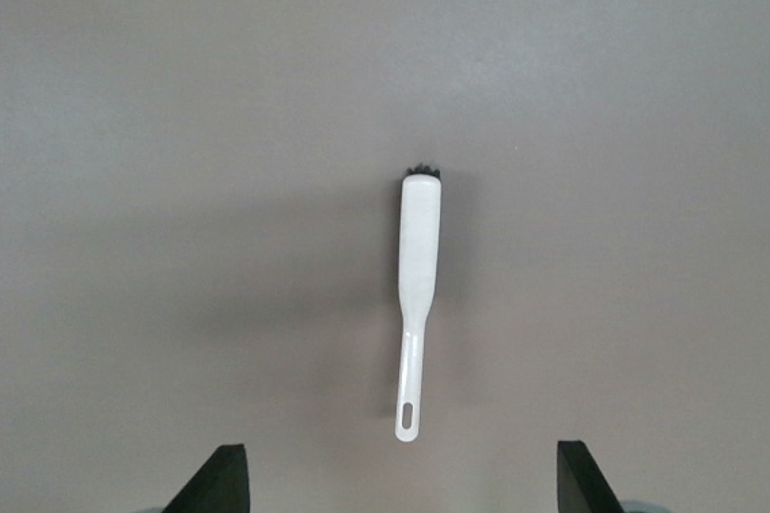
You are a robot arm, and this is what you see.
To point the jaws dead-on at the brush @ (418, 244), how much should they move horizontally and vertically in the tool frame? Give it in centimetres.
left by 0.5 centimeters, up by 3.2 centimeters
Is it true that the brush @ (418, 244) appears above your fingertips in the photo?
yes
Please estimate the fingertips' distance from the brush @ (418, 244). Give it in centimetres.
roughly 37.0 centimeters
